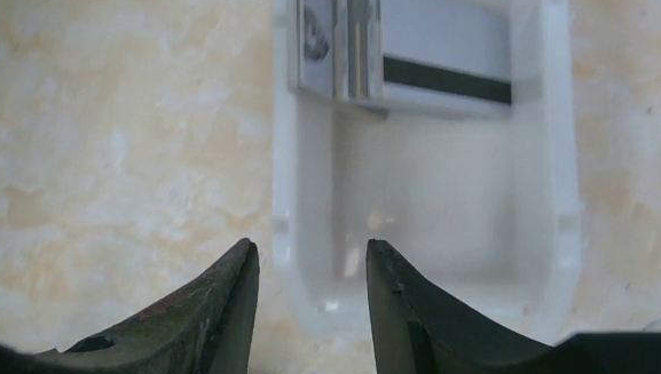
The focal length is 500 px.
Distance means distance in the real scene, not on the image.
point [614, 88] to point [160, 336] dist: 26.2 cm
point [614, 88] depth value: 25.8 cm
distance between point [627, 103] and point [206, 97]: 23.5 cm
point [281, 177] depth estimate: 20.9 cm
